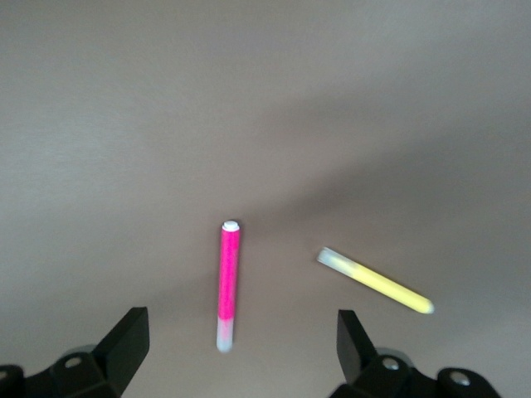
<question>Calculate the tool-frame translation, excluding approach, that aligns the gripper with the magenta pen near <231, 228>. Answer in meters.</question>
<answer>It's 0.020 m left and 0.020 m up.</answer>
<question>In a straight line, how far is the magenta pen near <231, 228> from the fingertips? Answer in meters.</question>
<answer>It's 0.130 m.</answer>
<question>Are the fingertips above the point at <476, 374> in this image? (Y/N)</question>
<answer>Y.</answer>
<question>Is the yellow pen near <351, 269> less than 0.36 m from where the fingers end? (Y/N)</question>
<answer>Y</answer>
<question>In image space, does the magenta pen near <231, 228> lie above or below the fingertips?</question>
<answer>The magenta pen near <231, 228> appears above the fingertips in the shot.</answer>
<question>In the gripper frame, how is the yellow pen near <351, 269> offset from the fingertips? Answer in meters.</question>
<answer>You'd move 0.093 m right, 0.023 m down and 0.141 m forward.</answer>
